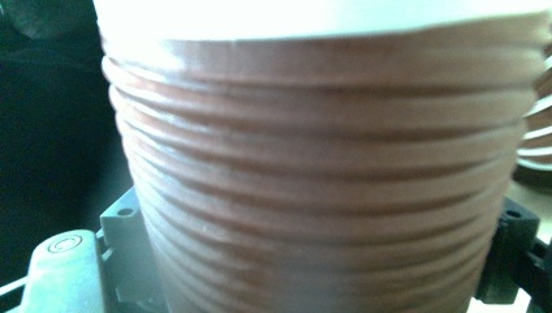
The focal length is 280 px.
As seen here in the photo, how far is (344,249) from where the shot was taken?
4.9cm

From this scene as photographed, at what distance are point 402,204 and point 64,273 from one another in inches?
2.58

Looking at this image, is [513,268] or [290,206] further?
[513,268]

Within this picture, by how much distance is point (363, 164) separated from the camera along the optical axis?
0.144 ft

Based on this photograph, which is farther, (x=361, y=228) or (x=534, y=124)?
(x=534, y=124)

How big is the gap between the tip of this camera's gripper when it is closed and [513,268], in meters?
0.069

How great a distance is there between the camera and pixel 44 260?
5.9 cm

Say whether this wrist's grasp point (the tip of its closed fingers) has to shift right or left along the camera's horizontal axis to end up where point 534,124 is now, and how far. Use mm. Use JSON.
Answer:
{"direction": "right", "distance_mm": 107}

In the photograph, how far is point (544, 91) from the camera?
0.114 m

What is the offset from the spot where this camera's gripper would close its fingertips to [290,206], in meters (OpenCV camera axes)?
(-0.006, 0.002, -0.066)

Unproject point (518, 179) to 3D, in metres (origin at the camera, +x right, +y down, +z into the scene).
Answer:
(0.141, 0.013, 0.163)

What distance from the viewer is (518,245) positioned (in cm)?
6.9

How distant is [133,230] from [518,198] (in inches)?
7.93

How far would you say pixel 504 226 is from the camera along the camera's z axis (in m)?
0.067

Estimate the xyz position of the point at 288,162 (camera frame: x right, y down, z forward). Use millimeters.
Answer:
(2, 1, 44)

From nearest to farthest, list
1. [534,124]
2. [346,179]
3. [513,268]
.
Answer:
[346,179], [513,268], [534,124]

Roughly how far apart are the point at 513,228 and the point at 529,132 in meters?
0.091

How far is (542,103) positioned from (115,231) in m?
0.162

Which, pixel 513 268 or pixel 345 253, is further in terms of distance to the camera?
pixel 513 268

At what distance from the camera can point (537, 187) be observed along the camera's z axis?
0.501 ft

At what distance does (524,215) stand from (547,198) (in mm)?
119

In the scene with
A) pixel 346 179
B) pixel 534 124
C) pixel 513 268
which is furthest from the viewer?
pixel 534 124

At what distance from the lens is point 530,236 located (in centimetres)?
6.9

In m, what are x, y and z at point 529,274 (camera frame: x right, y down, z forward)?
(0.061, 0.029, 0.068)

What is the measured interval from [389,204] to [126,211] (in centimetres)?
5.9

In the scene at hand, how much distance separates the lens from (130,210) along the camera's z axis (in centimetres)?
6.9
